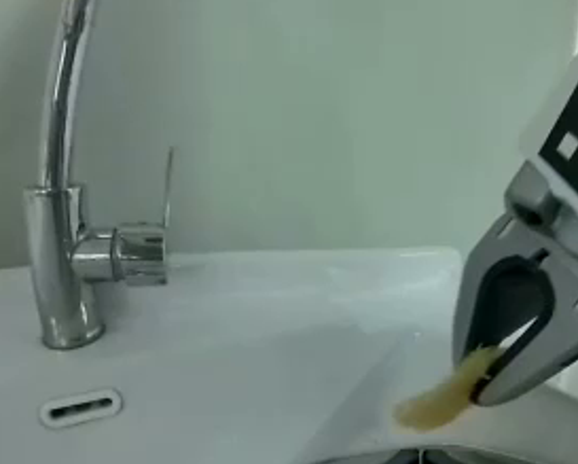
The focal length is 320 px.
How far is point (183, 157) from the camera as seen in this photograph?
17.17 inches

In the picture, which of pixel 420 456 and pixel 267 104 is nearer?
pixel 420 456

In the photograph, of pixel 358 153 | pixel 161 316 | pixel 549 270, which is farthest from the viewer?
pixel 358 153

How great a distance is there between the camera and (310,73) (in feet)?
1.59

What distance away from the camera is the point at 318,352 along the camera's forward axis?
0.27m

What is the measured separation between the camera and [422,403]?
0.525 ft

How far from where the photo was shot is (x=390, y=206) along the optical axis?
0.59 meters

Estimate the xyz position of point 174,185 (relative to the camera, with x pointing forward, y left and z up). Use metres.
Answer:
(0.436, 0.147, 0.061)

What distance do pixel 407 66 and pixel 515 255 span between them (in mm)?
527

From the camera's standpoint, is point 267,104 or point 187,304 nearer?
point 187,304

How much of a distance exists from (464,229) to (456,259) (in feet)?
0.87

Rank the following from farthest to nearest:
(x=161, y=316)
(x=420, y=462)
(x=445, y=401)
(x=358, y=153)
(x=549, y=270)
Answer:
1. (x=358, y=153)
2. (x=161, y=316)
3. (x=445, y=401)
4. (x=549, y=270)
5. (x=420, y=462)

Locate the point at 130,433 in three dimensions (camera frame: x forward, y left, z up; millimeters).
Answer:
(201, 120, -129)

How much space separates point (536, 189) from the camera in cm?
11.5

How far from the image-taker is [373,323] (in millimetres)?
297

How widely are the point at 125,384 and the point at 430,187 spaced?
61.8cm

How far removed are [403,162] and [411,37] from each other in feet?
0.79

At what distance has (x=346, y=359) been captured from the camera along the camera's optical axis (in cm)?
28.0

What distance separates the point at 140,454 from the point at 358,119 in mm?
525

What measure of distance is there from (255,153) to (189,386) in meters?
0.33

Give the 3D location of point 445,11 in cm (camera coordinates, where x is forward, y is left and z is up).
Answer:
(56.2, -27.6, 47.4)

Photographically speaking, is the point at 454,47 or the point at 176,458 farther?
the point at 454,47

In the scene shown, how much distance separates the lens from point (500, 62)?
65.6 centimetres
